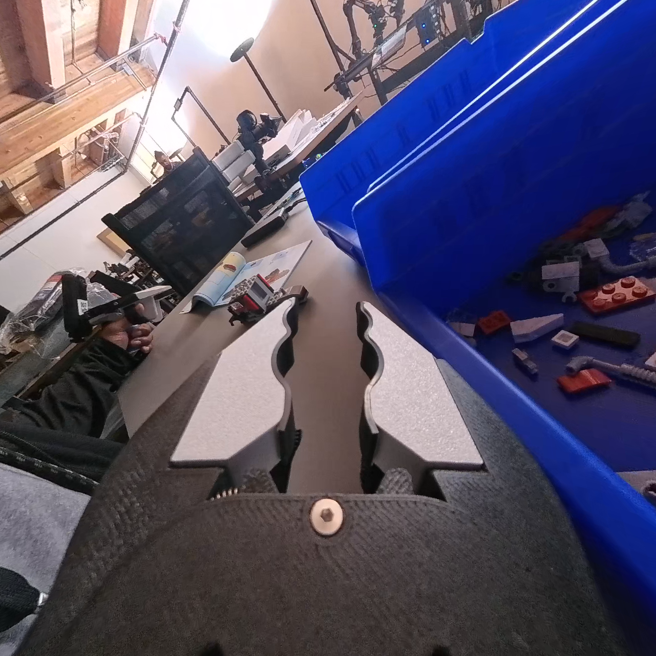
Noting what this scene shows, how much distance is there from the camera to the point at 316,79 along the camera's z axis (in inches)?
146.15

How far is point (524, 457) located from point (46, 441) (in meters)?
0.430

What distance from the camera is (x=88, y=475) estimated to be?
28.3 centimetres

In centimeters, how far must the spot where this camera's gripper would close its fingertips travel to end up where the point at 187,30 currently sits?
620.7

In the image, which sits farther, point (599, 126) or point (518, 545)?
point (599, 126)

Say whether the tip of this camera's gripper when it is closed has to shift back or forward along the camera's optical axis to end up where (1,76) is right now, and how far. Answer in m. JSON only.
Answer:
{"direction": "forward", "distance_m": 3.549}

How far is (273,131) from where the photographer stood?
1.409 meters

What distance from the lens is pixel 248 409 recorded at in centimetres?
7.5

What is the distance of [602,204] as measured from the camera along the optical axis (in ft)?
0.591

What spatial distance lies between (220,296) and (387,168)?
0.369 meters

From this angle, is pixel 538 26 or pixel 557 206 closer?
pixel 557 206

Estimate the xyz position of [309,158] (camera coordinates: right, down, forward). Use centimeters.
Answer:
(-9.1, -84.4, 137.2)

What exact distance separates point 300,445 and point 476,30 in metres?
3.327

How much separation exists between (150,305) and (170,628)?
626 millimetres

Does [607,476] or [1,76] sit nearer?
[607,476]

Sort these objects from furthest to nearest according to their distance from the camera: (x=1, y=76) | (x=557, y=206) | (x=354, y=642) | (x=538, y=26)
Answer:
(x=1, y=76)
(x=538, y=26)
(x=557, y=206)
(x=354, y=642)

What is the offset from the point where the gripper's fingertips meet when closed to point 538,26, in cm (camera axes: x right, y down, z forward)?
(21.1, -28.6, 12.2)

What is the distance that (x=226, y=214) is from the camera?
1178 mm

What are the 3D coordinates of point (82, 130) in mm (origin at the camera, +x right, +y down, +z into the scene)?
(-4147, -3349, 4655)

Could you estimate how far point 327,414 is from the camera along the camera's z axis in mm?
207

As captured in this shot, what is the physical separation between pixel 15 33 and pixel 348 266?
19.762 ft

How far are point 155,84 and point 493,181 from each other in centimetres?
720.9

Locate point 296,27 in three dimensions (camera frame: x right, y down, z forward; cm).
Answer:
(-38.3, -368.1, 337.5)

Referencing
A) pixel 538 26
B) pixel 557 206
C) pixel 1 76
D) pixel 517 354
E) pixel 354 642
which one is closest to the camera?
pixel 354 642

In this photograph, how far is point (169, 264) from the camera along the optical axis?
3.578 ft

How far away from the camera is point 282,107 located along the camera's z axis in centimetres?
421.6

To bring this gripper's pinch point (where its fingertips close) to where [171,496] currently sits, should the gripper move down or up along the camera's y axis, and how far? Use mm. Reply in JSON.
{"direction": "down", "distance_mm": 49}
